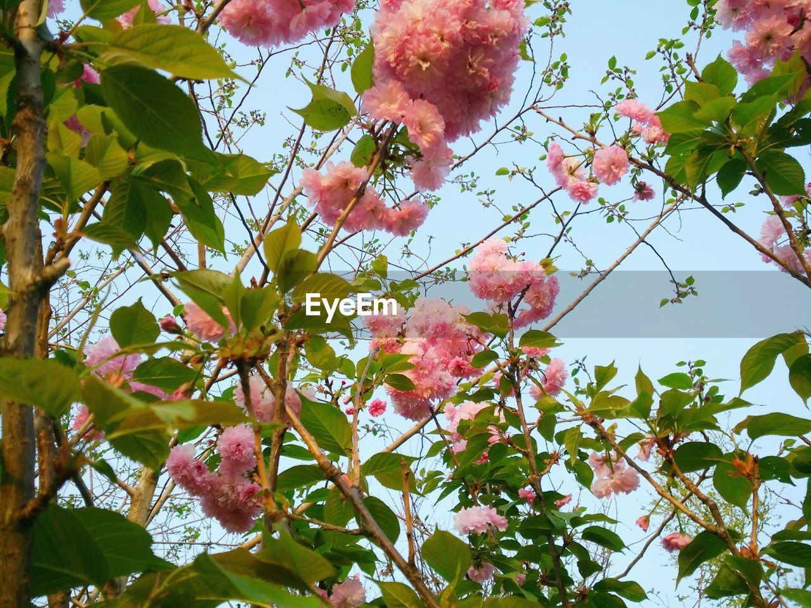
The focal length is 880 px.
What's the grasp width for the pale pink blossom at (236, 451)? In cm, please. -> 5cm
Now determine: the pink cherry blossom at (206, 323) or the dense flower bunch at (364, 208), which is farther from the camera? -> the dense flower bunch
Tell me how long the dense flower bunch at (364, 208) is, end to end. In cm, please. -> 12cm
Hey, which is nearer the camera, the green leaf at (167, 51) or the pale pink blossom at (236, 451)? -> the green leaf
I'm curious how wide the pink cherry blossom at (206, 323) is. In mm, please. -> 43mm
